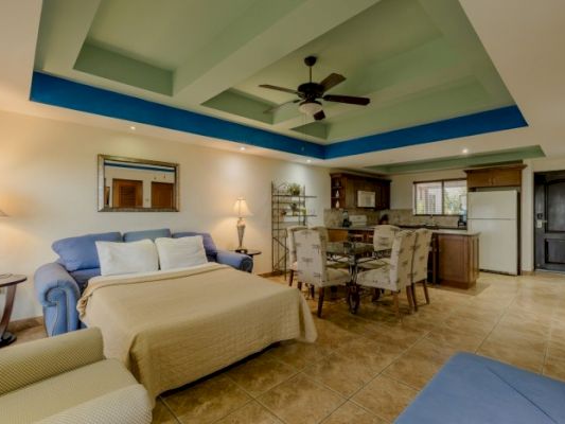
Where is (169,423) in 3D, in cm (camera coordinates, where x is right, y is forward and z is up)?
(-67, 174, -125)

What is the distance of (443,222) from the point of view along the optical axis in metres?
6.96

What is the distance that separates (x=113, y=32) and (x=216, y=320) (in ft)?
8.63

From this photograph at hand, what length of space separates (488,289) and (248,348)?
4.18 meters

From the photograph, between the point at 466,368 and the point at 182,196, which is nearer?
the point at 466,368

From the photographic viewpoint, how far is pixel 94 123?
3521 millimetres

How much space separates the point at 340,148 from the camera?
5428mm

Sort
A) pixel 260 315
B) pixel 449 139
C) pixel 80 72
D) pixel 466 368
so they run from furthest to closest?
pixel 449 139 → pixel 80 72 → pixel 260 315 → pixel 466 368

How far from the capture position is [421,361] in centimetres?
237

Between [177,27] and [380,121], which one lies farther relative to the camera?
[380,121]

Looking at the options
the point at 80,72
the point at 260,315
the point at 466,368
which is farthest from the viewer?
the point at 80,72

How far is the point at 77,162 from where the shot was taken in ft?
11.7

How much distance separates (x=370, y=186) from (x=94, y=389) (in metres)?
6.95

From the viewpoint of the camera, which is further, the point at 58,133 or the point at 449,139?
the point at 449,139

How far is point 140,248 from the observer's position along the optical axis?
336 cm

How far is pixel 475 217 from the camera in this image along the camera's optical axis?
5907 millimetres

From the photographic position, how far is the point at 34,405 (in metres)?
1.22

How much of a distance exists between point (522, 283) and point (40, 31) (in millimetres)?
7005

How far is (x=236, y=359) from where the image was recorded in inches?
85.4

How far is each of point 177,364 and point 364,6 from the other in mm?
2536

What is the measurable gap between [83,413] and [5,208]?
124 inches

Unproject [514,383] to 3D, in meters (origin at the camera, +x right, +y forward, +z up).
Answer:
(0.95, 1.15, -0.70)

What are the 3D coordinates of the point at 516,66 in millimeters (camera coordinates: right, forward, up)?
(1735, 2077, 1078)
